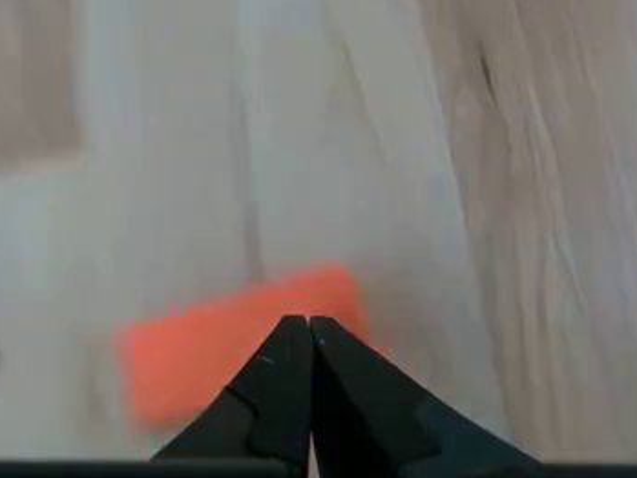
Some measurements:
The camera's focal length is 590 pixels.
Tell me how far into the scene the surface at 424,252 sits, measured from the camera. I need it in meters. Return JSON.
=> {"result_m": 0.125}
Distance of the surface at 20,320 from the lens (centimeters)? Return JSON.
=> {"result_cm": 14.5}
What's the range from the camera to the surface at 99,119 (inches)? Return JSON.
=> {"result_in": 5.9}
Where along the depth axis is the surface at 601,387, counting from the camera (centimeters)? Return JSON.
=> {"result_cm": 11.3}
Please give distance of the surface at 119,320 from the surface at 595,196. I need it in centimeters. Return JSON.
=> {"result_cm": 10.6}
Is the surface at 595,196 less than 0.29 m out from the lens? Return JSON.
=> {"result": true}
